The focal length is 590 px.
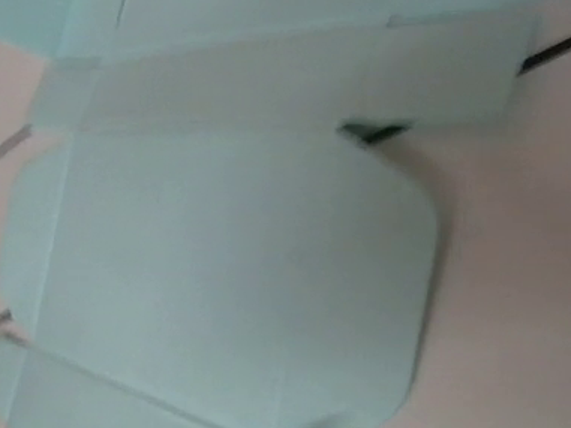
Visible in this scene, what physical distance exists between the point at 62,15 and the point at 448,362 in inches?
10.88

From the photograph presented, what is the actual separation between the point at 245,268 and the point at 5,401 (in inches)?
5.78

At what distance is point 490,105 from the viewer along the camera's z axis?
6.78 inches

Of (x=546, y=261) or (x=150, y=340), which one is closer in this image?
(x=546, y=261)

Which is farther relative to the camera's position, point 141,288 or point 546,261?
point 141,288

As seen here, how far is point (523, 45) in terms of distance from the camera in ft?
0.565

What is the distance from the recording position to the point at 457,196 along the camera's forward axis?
0.555 feet

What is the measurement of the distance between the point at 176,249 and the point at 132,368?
0.049 m

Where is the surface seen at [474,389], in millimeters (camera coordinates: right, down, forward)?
(48, 45, 151)

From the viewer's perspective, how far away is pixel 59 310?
0.255m

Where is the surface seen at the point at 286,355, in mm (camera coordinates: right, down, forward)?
(0, 45, 184)

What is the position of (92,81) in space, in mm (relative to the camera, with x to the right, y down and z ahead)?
(-95, -65, 290)

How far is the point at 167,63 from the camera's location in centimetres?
26.0

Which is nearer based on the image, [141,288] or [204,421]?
[204,421]

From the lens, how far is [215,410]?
193 millimetres

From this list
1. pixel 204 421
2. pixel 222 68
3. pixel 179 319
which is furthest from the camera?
pixel 222 68

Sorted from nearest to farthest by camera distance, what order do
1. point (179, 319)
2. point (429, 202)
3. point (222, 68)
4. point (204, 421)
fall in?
1. point (429, 202)
2. point (204, 421)
3. point (179, 319)
4. point (222, 68)

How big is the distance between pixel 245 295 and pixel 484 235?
0.080 metres

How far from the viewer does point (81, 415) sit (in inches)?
8.97

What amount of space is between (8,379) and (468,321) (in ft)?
0.700

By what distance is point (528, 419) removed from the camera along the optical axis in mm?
142

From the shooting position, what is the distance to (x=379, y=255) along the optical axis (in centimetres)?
17.7

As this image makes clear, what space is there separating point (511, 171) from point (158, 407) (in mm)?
140
